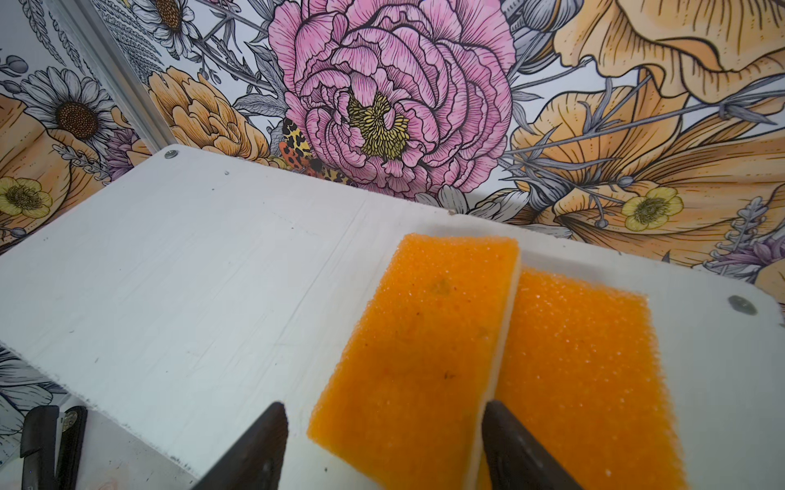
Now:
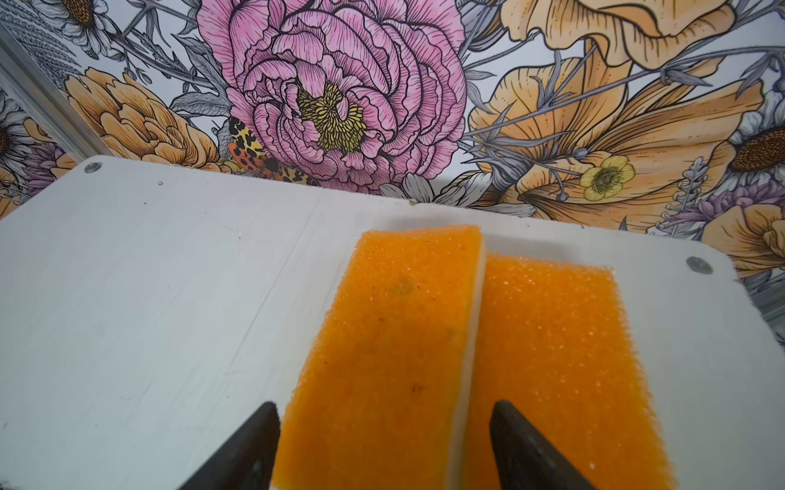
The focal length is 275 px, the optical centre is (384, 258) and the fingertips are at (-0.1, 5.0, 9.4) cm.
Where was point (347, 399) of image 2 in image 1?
[384, 378]
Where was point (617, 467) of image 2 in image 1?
[633, 478]
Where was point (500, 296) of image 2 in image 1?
[531, 307]
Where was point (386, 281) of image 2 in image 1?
[425, 280]
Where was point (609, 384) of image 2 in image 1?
[633, 402]
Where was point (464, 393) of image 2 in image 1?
[491, 386]
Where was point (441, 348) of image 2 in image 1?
[474, 344]
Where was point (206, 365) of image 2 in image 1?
[258, 335]
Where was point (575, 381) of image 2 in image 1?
[599, 394]
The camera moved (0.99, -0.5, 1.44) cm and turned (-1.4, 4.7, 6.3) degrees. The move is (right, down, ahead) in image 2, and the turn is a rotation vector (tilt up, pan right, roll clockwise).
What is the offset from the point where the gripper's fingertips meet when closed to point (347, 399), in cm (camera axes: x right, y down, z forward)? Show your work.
Same point in image 1: (384, 378)
Lens distortion: small
With the camera's turn undone = (384, 378) rotated by (1.4, -4.7, -6.3) degrees = (374, 371)
Parallax in y = 371 - 399 = -28 px
Pixels from centre = 371 - 258 = 113 px
Depth = (focal length * move down - pixels from centre * move ahead) / parallax = (275 * (-0.5) - 113 * 1.44) / (-28) = (-137.5 - 162.72) / (-28) = -300.22 / (-28) = 10.7 cm
Right of the camera ~ -1.5 cm
Down from the camera ~ 5.2 cm
Offset = (right, down, depth) - fingertips = (-1.5, 5.2, 10.7) - (-0.1, 5.0, 9.4) = (-1.4, 0.2, 1.3) cm
If I closed now, would that point be between the fingertips? maybe
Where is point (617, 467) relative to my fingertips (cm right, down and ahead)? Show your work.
Same point in image 1: (633, 478)
Lens distortion: small
With the camera's turn undone = (633, 478) rotated by (1.4, -4.7, -6.3) degrees = (611, 428)
Parallax in y = 428 - 467 = -39 px
Pixels from centre = 428 - 258 = 170 px
Depth = (focal length * move down - pixels from centre * move ahead) / parallax = (275 * (-0.5) - 170 * 1.44) / (-39) = (-137.5 - 244.8) / (-39) = -382.3 / (-39) = 9.8 cm
Right of the camera ~ 8.4 cm
Down from the camera ~ 7.0 cm
Offset = (right, down, depth) - fingertips = (8.4, 7.0, 9.8) - (-0.1, 5.0, 9.4) = (8.5, 2.0, 0.4) cm
If I closed now, would that point be between the fingertips? no
